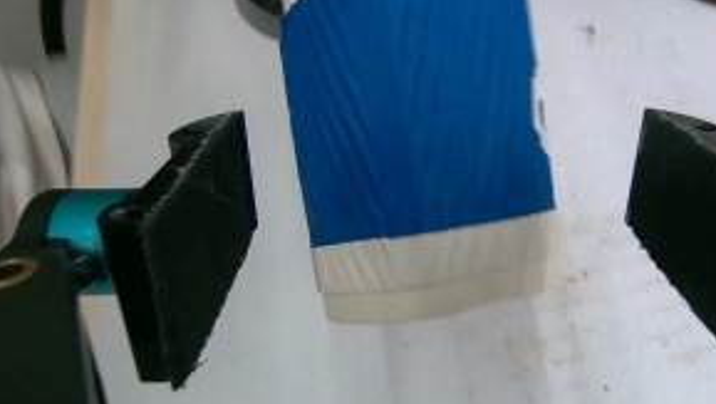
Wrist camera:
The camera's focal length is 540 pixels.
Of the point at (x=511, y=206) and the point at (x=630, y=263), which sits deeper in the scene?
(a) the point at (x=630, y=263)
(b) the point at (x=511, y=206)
a
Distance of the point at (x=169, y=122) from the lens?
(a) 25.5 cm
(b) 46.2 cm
a
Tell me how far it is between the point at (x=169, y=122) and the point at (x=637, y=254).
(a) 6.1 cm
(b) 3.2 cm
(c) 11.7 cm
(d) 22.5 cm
d
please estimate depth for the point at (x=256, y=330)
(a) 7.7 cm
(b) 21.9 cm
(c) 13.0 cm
b
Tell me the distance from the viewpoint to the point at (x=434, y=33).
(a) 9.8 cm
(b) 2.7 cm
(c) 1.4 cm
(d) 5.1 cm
a
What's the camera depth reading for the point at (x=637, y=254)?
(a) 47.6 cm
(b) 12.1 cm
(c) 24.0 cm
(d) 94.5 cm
c
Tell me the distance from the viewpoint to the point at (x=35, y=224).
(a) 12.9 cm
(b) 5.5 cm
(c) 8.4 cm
c
